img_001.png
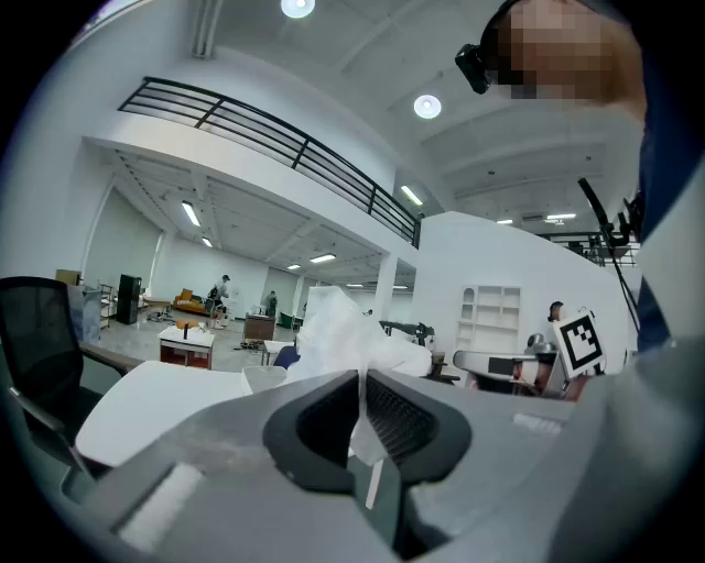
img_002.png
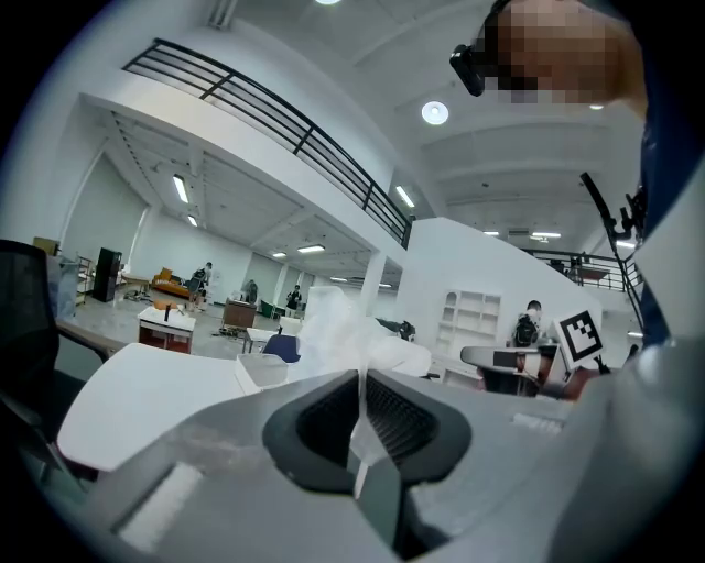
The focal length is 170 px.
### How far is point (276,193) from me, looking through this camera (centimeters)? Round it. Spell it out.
two hundred thirty-four centimetres

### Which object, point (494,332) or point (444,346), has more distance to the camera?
point (444,346)

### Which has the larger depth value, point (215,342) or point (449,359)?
point (215,342)

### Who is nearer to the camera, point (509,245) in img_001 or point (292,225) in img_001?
point (509,245) in img_001

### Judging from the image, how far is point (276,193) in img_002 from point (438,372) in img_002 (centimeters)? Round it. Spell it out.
three hundred seventy-seven centimetres

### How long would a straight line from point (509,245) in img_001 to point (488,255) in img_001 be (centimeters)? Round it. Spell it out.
forty-two centimetres

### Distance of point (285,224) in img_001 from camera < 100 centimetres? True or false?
false

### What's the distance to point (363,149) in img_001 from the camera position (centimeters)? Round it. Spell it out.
three hundred centimetres

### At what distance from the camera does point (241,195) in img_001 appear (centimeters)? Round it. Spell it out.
two hundred sixteen centimetres

